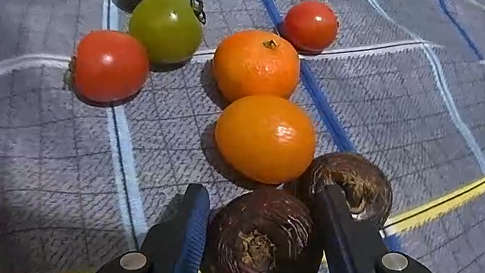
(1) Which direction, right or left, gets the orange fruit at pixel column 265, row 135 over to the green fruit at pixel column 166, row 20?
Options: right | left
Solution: left
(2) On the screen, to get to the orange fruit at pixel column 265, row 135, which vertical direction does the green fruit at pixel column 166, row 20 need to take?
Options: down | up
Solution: down
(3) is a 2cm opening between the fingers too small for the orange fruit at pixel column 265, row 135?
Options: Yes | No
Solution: Yes
